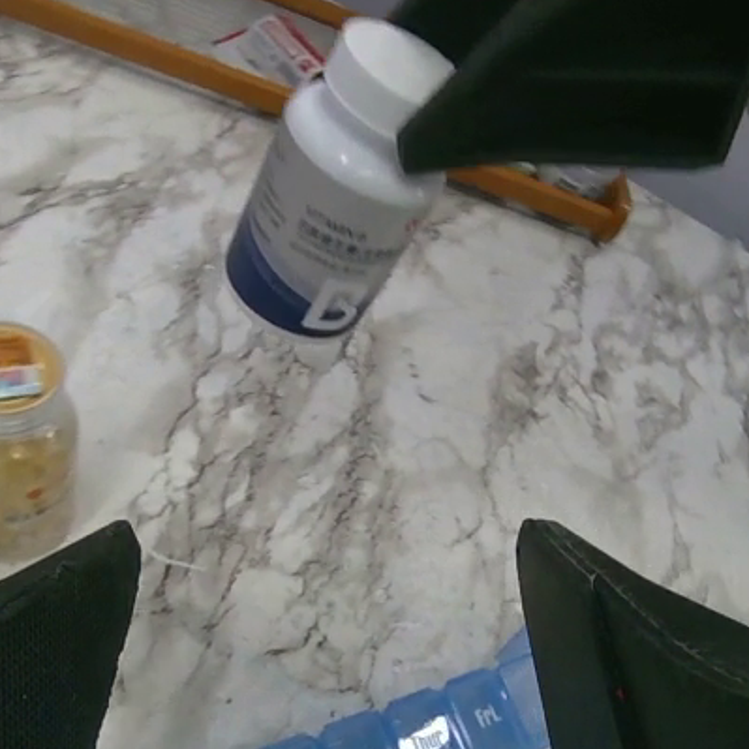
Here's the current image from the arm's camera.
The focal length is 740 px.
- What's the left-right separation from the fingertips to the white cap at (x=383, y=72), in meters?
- 0.013 m right
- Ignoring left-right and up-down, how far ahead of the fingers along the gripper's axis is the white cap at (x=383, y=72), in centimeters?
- 11.0 cm
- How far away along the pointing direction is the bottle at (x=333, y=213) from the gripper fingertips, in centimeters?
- 9.7 cm
